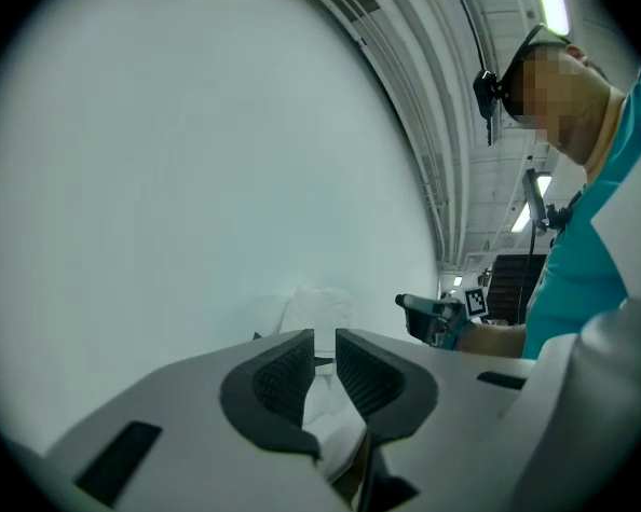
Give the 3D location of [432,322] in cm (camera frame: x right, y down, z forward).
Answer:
(22.9, 14.0, 28.4)

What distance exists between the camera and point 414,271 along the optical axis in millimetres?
1189

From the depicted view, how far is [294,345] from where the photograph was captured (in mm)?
86

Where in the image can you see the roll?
(318, 305)

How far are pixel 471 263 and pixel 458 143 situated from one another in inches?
128.58

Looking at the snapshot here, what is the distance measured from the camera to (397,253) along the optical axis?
83.0 centimetres

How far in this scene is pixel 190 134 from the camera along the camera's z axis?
6.38 inches

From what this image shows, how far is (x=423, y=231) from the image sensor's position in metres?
1.54

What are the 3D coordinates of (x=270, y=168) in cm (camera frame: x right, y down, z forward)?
(-9.3, -16.1, 27.1)

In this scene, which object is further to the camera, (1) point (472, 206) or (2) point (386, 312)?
(1) point (472, 206)

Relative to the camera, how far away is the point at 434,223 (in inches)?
82.47

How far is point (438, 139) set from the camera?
3.279 feet

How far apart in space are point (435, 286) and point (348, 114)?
3.46 m

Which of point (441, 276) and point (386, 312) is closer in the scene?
point (386, 312)

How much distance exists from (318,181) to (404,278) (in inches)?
32.94

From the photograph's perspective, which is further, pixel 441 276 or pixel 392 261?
pixel 441 276

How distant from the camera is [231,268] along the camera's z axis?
23.0 cm

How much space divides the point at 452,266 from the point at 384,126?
3.96 meters
